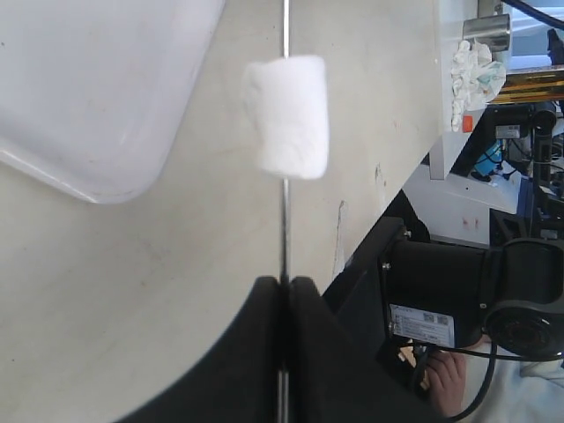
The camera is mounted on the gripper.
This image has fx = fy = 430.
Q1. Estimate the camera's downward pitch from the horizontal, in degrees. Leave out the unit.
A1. 31

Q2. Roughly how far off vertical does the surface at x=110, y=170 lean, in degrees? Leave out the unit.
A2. 74

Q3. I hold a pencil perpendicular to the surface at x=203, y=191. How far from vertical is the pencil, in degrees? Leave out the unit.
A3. 0

